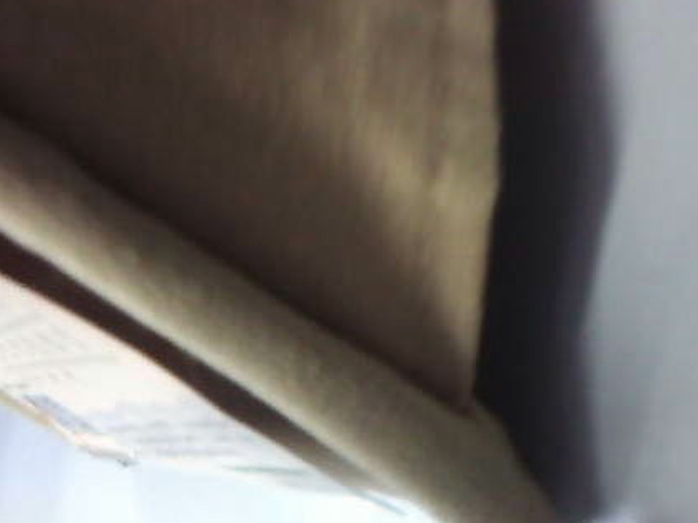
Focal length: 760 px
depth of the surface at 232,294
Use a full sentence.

From the lens, the surface at 232,294 is about 8.4 centimeters away.

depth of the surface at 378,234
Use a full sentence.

From the lens, the surface at 378,234 is about 10.6 centimeters away.

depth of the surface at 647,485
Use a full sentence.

From the lens, the surface at 647,485 is about 11.1 centimeters away.

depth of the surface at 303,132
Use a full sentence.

From the lens, the surface at 303,132 is about 10.1 centimeters away.

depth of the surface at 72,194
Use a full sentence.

From the lens, the surface at 72,194 is about 7.6 centimeters away.

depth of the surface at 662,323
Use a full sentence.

From the lens, the surface at 662,323 is about 11.4 centimeters away.

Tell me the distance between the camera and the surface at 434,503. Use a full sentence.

The surface at 434,503 lies at roughly 9.7 centimeters from the camera.

